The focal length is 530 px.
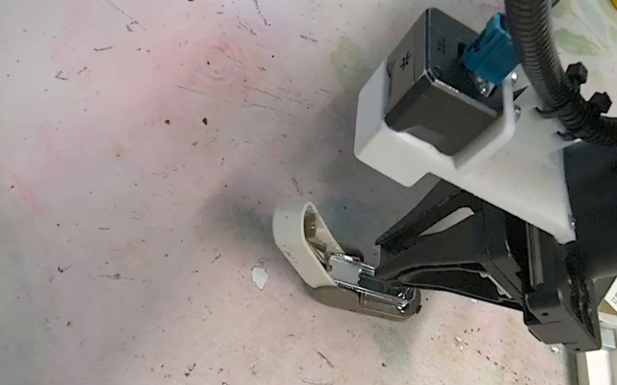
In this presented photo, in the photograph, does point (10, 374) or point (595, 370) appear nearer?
point (10, 374)

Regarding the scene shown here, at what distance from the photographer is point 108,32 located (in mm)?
361

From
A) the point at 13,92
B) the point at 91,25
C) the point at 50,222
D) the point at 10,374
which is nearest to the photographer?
the point at 10,374

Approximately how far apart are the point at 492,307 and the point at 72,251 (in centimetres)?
24.5

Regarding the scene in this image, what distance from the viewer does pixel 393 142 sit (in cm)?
17.2

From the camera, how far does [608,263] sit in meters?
0.19

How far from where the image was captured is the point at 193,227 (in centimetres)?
31.3

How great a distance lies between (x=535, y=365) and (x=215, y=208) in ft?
0.71

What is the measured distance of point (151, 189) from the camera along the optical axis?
0.32 metres

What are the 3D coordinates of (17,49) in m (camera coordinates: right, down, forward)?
(-0.166, -0.075, 0.342)

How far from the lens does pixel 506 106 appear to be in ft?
0.53

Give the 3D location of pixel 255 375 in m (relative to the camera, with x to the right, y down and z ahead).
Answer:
(-0.027, 0.092, 0.282)

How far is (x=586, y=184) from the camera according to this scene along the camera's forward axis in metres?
0.19

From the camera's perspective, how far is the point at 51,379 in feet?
0.87

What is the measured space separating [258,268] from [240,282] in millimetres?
13

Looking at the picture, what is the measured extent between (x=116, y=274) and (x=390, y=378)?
0.16 meters

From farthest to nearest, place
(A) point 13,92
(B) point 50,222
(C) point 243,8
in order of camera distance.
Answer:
(C) point 243,8 → (A) point 13,92 → (B) point 50,222

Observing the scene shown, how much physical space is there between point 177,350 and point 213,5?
223 millimetres

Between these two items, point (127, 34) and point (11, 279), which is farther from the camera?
point (127, 34)

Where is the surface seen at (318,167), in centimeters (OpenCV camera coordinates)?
(0.8, -1.3, 34.8)

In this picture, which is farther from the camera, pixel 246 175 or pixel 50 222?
pixel 246 175

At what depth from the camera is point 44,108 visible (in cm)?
32.8

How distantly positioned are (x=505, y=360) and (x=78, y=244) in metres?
0.25
